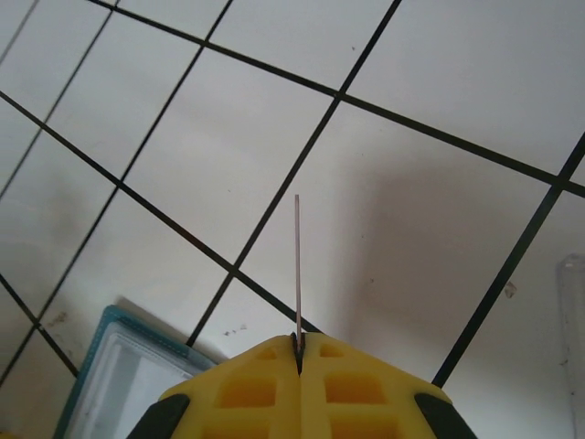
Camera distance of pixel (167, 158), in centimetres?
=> approx. 20.9 centimetres
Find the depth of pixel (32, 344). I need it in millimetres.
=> approx. 218 millimetres
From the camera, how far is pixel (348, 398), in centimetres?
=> approx. 7.1 centimetres
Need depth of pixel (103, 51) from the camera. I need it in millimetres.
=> approx. 255 millimetres
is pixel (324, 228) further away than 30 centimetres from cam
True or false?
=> false
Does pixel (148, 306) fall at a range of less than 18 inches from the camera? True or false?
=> true
